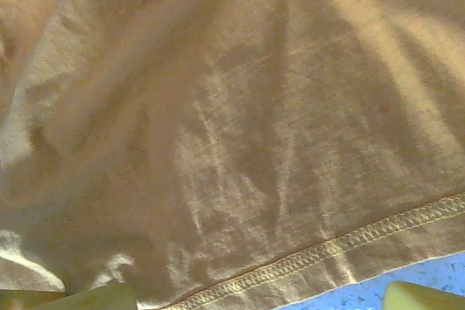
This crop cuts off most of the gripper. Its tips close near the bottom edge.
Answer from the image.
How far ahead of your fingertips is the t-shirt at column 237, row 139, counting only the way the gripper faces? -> 3.3in
